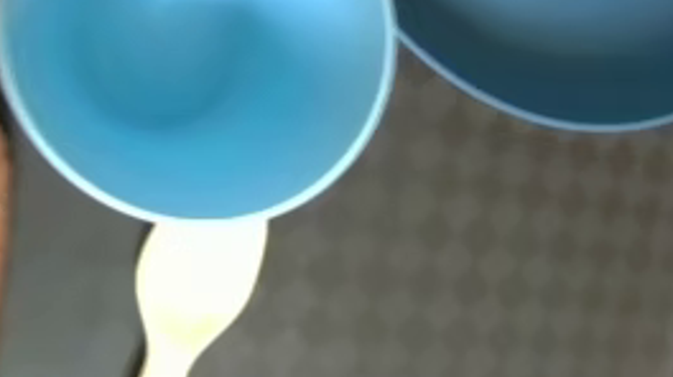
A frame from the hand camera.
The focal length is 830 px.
Question: From this vantage point, how far off is the spot at pixel x=381, y=199 in centimeters?
Answer: 27.0

Question: Ranking the spot at pixel x=432, y=276 and the spot at pixel x=82, y=243 by distance from the camera, which comes out farther?
Answer: spot at pixel x=432, y=276

Question: Which object, the spot at pixel x=95, y=154 or the spot at pixel x=29, y=182, has more distance to the camera?
Answer: spot at pixel x=29, y=182

Question: What is the depth value of the spot at pixel x=651, y=314 in centimeters?
Answer: 31.4

